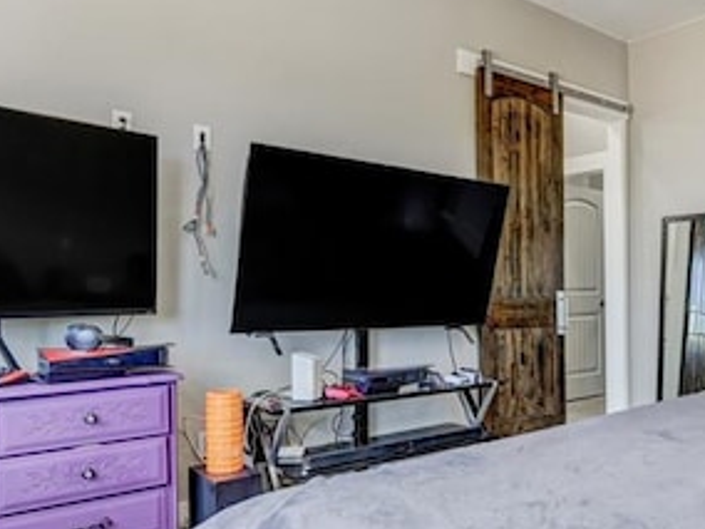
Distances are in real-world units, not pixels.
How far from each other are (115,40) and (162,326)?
1.14 metres

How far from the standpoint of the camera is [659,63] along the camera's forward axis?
4.53m

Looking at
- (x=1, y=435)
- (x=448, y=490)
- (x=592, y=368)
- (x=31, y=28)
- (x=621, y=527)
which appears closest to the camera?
(x=621, y=527)

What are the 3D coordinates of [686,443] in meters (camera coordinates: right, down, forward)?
(0.75, 0.41, 1.44)

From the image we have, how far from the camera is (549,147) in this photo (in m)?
4.32

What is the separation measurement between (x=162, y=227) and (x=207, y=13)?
94 centimetres

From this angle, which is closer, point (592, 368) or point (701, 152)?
point (701, 152)

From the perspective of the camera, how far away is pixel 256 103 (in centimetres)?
339

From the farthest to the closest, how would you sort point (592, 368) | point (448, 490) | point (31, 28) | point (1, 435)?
1. point (592, 368)
2. point (31, 28)
3. point (1, 435)
4. point (448, 490)

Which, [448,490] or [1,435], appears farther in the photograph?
[1,435]

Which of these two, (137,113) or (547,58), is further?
(547,58)

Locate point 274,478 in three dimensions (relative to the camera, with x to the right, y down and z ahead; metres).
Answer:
(-0.27, 0.83, 2.83)

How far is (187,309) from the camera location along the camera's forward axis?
319 cm

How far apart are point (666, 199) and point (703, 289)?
695 millimetres

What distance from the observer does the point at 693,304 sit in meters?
4.19

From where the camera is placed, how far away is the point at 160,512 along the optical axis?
2713 millimetres

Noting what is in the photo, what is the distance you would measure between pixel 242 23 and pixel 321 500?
8.67 feet

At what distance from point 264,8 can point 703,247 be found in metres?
2.91

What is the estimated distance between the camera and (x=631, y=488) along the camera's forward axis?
116 centimetres

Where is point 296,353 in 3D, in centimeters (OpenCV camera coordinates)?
(-21, 39, 318)

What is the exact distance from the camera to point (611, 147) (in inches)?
188

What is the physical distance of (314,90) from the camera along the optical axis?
3528mm

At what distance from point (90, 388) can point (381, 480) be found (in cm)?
157
